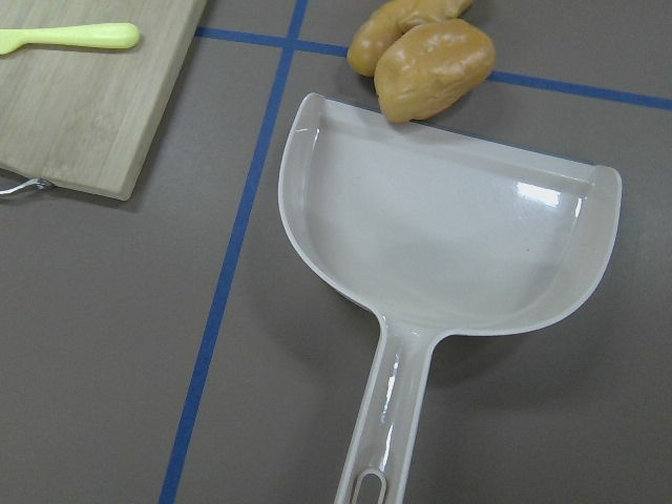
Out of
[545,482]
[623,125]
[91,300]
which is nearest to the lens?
[545,482]

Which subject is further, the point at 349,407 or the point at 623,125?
the point at 623,125

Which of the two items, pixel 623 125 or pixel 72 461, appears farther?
pixel 623 125

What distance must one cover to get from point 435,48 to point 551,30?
5.07 inches

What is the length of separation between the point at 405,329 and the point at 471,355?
0.235 ft

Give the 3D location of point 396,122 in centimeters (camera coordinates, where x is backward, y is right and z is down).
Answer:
(-37.4, 4.6, -10.2)

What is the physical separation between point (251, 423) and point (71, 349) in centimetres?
14.0

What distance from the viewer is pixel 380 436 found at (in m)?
0.262

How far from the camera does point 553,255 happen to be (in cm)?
35.2

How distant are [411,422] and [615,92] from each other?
12.31 inches

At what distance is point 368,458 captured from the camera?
0.256 metres

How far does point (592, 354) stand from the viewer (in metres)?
0.333

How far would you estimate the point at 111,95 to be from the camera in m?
0.386

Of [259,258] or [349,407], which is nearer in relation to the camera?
[349,407]

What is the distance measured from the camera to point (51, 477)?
323mm

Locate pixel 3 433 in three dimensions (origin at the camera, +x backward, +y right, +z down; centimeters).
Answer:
(-33.2, -22.8, 12.2)

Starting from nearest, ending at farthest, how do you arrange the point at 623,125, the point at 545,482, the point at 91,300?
the point at 545,482 < the point at 91,300 < the point at 623,125

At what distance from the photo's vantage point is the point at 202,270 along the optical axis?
359 mm

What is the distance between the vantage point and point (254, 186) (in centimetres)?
37.5

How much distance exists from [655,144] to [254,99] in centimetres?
31.6

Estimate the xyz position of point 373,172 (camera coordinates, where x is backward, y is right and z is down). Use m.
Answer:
(-0.374, 0.028, -0.063)

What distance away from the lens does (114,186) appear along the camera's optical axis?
364 mm

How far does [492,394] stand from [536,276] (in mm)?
89
